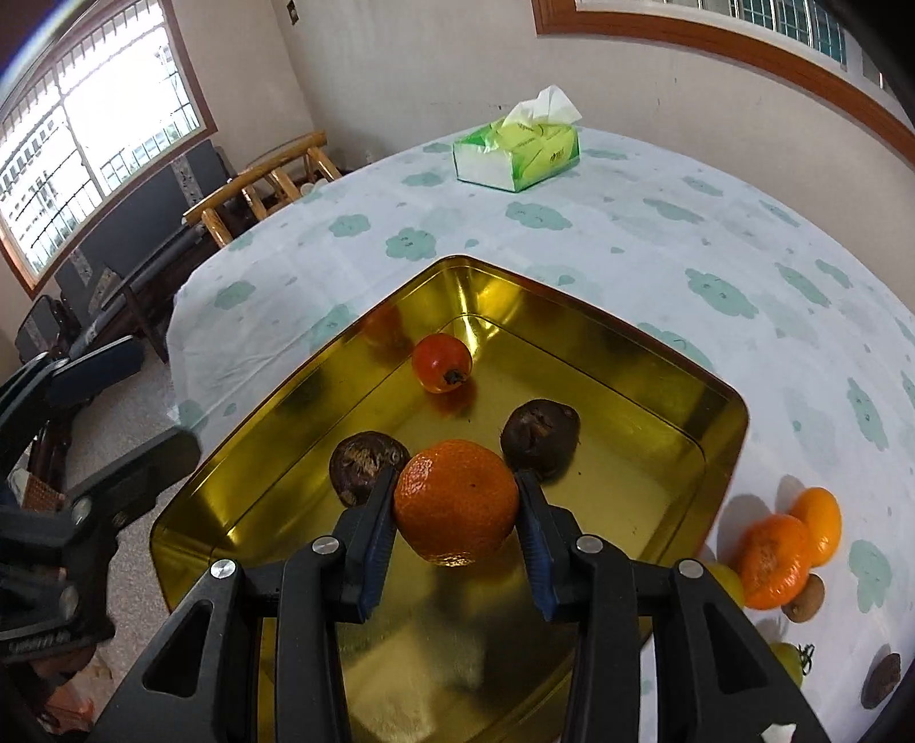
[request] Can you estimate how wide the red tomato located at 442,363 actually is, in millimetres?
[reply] 30 millimetres
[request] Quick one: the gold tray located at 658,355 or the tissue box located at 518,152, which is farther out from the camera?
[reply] The tissue box
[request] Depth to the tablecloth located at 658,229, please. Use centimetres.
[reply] 26.0 centimetres
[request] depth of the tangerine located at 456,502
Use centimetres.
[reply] 9.3 centimetres
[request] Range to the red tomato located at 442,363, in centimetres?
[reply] 17.5 centimetres
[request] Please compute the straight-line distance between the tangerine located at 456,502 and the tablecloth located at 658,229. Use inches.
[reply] 12.1 inches
